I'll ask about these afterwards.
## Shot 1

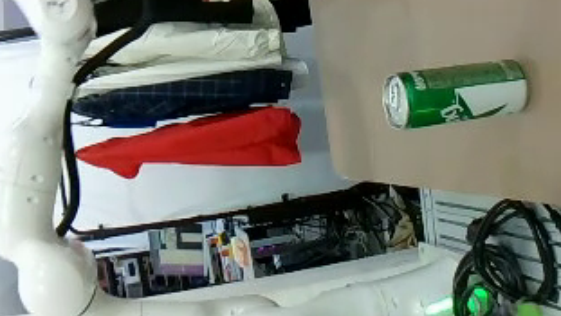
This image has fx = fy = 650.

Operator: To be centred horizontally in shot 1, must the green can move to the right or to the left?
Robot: Left.
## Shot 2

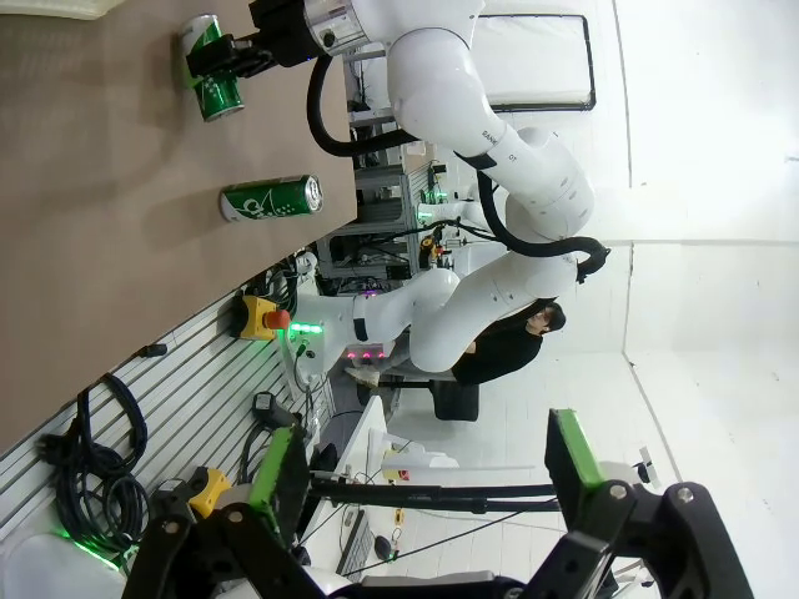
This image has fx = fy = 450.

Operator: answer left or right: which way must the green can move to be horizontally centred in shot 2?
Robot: Right.
